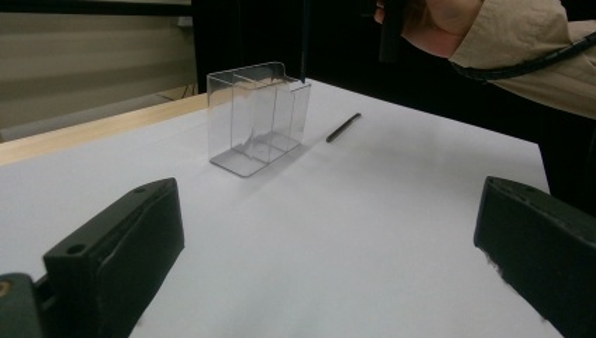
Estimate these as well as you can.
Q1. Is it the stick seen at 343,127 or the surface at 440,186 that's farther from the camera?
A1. The stick seen at 343,127

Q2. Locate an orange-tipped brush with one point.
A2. I'd need a view that shows the orange-tipped brush, and this one doesn't.

